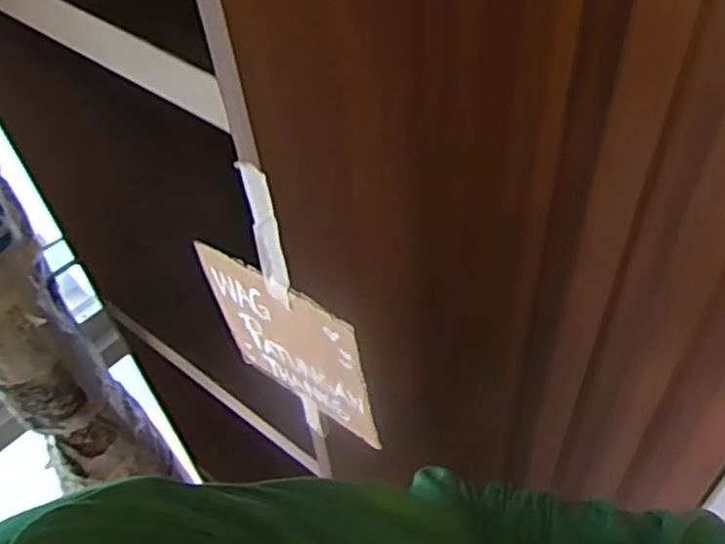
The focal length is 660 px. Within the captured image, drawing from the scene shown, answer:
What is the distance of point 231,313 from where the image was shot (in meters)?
0.59

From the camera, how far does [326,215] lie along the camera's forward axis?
0.47 metres

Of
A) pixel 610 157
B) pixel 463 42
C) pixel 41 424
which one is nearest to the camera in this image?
pixel 463 42

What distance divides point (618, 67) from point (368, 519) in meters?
0.44

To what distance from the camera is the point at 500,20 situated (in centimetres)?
52.5

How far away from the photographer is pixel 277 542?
256mm

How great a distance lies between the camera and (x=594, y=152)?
24.50 inches

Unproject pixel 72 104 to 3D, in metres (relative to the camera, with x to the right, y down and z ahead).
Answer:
(-0.330, -0.194, 0.806)

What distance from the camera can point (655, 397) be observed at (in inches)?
30.55

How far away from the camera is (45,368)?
0.89 metres

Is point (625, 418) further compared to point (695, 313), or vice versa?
point (625, 418)

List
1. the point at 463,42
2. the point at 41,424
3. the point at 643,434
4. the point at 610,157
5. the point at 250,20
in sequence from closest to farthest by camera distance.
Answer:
the point at 250,20 < the point at 463,42 < the point at 610,157 < the point at 643,434 < the point at 41,424

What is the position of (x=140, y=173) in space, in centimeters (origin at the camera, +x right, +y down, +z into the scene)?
(-28.5, -12.8, 89.7)

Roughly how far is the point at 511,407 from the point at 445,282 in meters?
0.38

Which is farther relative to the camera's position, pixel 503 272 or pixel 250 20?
pixel 503 272

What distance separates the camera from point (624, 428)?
33.19 inches

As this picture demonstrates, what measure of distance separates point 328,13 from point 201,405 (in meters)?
0.99

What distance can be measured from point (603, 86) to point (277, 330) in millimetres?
357

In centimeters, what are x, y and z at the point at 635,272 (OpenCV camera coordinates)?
(29.5, 0.1, 68.4)

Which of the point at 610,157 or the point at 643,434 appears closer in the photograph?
the point at 610,157

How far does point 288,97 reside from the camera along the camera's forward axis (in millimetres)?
395

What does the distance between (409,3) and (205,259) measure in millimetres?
251

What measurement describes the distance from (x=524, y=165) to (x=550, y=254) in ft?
0.42
